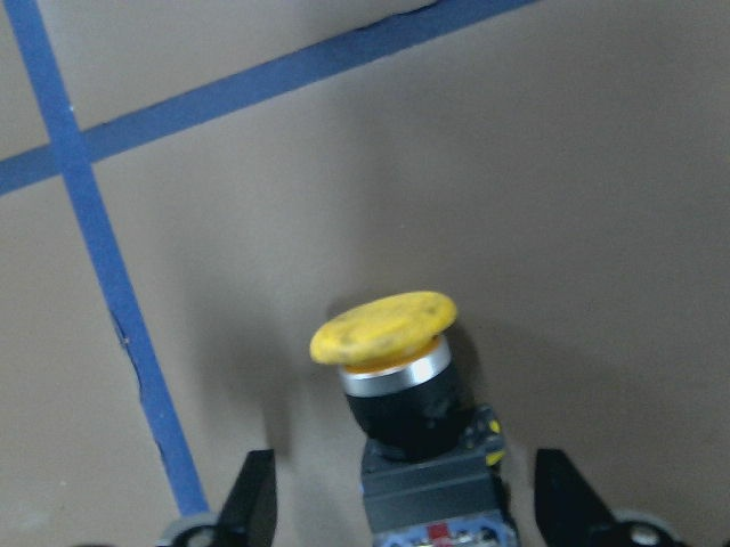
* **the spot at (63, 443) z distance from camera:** 17 cm.
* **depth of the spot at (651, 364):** 15 cm.
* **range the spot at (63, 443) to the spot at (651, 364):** 18 cm.
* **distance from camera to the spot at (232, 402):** 16 cm.
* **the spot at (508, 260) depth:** 15 cm.
